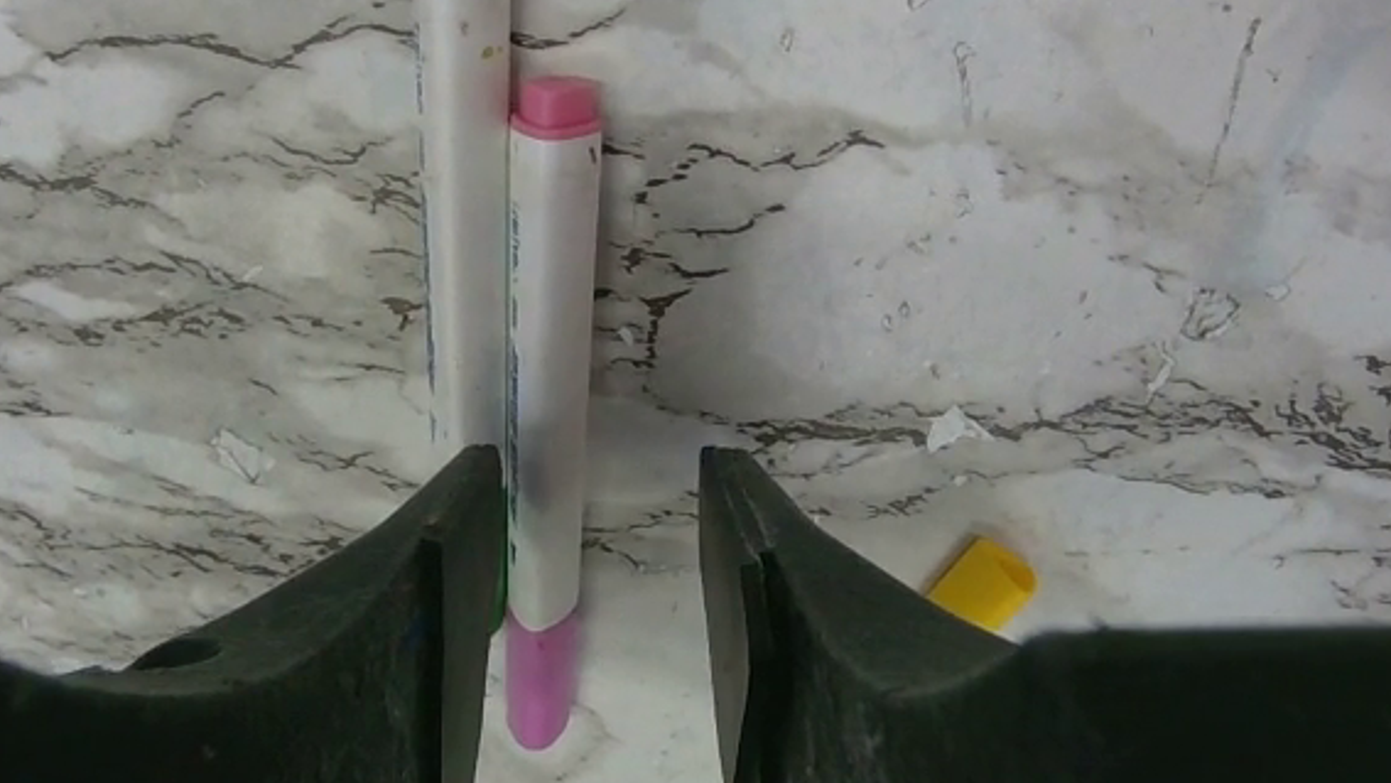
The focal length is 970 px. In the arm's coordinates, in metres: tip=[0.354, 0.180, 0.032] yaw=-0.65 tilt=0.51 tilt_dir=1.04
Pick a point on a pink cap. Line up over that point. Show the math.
Pink cap: at (555, 106)
Where the gripper would land: (608, 421)
Gap right in the picture ≈ -0.006 m
Gap up in the picture ≈ 0.054 m
Picture right, in the arm's axes = (cos(yaw), sin(yaw)) = (cos(-0.65), sin(-0.65)) = (0.796, -0.605)
Picture up, in the arm's axes = (-sin(yaw), cos(yaw)) = (0.605, 0.796)
Move = gap right · picture right + gap up · picture up = -0.006 · (0.796, -0.605) + 0.054 · (0.605, 0.796) = (0.028, 0.047) m
Target = tip + move = (0.354, 0.180) + (0.028, 0.047) = (0.382, 0.227) m
Distance to move = √(0.028² + 0.047²) = 0.055 m
Already lined up (within 0.02 m)? 0.055 ≥ 0.02, so no
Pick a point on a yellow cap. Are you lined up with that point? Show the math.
Yellow cap: at (987, 585)
Where the gripper would land: (608, 421)
Gap right in the picture ≈ 0.065 m
Gap up in the picture ≈ -0.027 m
Picture right, in the arm's axes = (cos(yaw), sin(yaw)) = (cos(-0.65), sin(-0.65)) = (0.796, -0.605)
Picture up, in the arm's axes = (-sin(yaw), cos(yaw)) = (0.605, 0.796)
Move = gap right · picture right + gap up · picture up = 0.065 · (0.796, -0.605) + (-0.027) · (0.605, 0.796) = (0.035, -0.061) m
Target = tip + move = (0.354, 0.180) + (0.035, -0.061) = (0.389, 0.119) m
Distance to move = √(0.035² + (-0.061)²) = 0.070 m
Lined up (within 0.02 m)? 0.070 ≥ 0.02, so no
